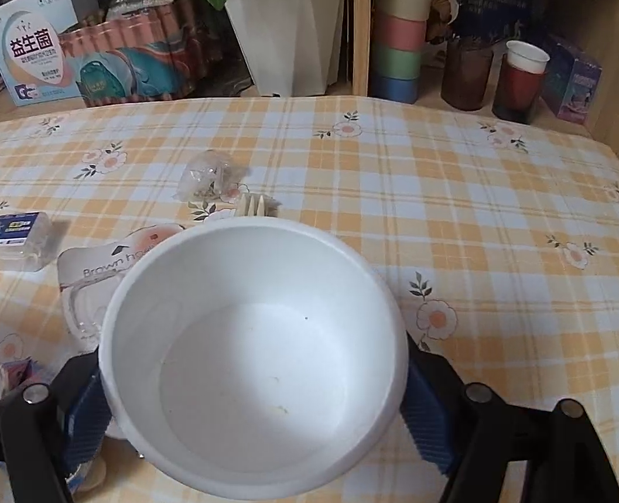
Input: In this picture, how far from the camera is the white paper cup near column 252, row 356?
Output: 11.5 cm
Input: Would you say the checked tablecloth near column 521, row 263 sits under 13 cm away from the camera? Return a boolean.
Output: false
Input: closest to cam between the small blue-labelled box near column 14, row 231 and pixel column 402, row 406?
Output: pixel column 402, row 406
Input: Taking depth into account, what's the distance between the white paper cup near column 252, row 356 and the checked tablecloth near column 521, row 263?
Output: 24.7 cm
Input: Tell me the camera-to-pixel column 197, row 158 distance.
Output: 31.7 cm
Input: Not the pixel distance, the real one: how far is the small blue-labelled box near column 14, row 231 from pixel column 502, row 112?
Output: 61.0 cm
